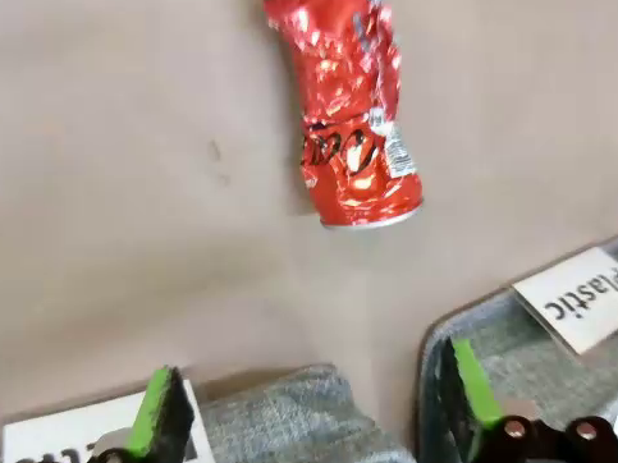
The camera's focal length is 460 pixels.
From the camera's viewpoint, the closer of the grey basket at (278,409) and the crushed red can at (347,83) is the crushed red can.
A straight line from the brown table at (73,122) to the crushed red can at (347,83) would be 12.1 cm long.
Seen from the camera, the brown table at (73,122) lies at a depth of 18.3 cm.
Behind point (223,37), at a greater camera distance, sits point (429,123), by 5.5 cm.
